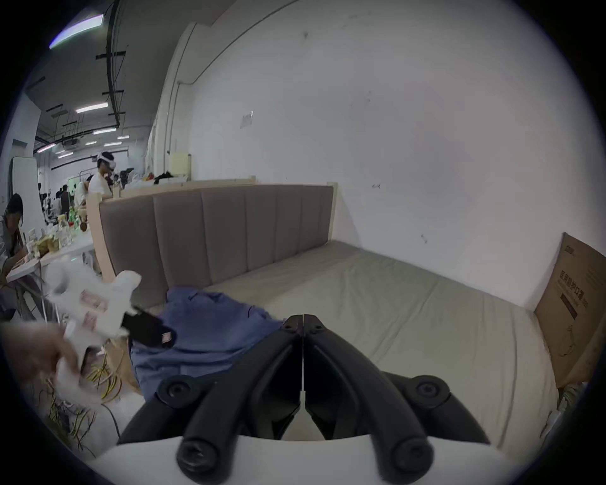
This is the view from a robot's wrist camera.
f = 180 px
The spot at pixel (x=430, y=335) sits 412mm from the camera.
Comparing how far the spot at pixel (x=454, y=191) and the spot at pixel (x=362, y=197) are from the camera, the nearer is the spot at pixel (x=454, y=191).
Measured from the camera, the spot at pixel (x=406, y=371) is 313mm away.
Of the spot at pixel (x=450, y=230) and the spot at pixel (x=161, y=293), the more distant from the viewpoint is the spot at pixel (x=450, y=230).
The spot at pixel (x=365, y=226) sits 1054mm from the camera.
